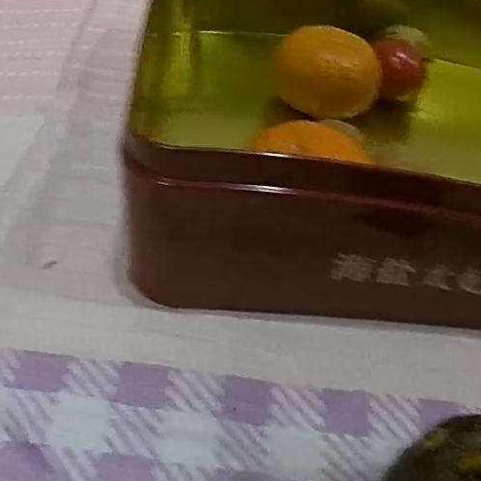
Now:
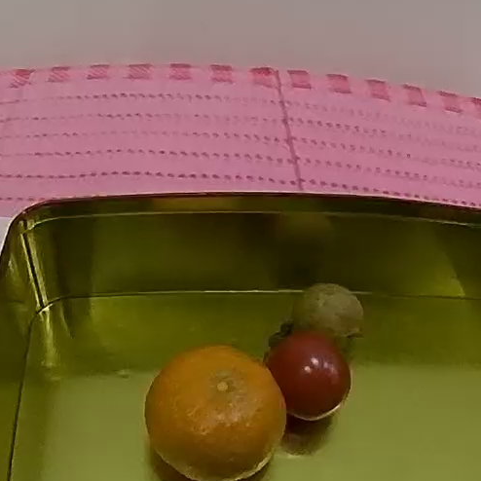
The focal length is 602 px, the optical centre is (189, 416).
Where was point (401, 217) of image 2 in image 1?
out of view
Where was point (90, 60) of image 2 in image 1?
out of view
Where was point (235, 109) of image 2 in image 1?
out of view
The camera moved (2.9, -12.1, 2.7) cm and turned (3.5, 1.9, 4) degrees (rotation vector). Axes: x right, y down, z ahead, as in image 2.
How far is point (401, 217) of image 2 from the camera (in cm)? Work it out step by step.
In image 1: out of view, so can't triangulate
Depth by eye ≈ 19.7 cm
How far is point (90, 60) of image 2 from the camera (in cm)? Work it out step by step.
In image 1: out of view, so can't triangulate
Depth by eye ≈ 33.4 cm
